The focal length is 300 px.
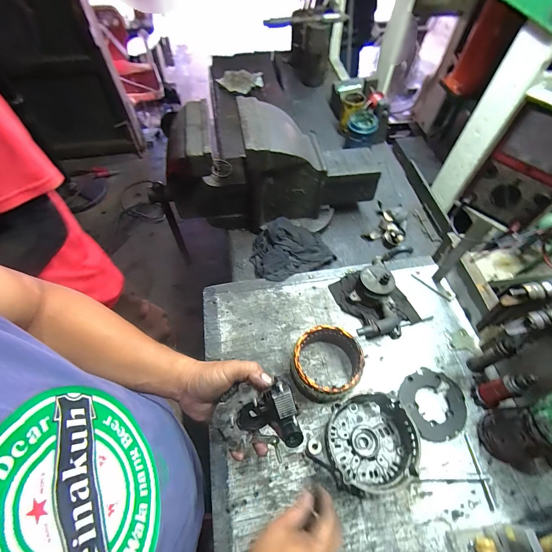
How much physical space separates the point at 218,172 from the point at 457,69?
1023 millimetres

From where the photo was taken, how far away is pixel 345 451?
49.4 centimetres

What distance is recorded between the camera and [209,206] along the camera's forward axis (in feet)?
2.510

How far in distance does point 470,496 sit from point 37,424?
2.021 ft

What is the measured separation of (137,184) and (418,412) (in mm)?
2039

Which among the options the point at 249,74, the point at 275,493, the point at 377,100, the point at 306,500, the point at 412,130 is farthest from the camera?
the point at 412,130

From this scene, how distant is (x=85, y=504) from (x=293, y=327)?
46.3cm

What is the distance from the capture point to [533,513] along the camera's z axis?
0.457m

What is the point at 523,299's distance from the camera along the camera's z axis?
1.320ft

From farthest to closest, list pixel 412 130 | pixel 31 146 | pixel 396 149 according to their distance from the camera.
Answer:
pixel 412 130
pixel 396 149
pixel 31 146

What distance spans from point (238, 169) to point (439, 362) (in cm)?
63.0

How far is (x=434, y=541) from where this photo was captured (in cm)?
44.0

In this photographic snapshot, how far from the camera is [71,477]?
23.6cm

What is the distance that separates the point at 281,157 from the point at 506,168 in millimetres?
388

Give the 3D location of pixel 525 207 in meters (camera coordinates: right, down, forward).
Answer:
(0.386, -0.104, 0.459)

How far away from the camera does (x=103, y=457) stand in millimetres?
266

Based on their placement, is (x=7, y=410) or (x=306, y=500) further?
(x=306, y=500)

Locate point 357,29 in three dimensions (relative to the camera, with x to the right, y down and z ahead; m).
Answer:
(0.482, -1.442, 1.813)

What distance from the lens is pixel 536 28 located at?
68.6 centimetres

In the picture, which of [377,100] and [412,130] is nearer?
[377,100]

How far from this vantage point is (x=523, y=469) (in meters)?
0.489

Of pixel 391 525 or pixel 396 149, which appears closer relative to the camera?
pixel 391 525

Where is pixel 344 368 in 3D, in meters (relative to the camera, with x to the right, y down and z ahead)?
(0.140, 0.188, 0.594)
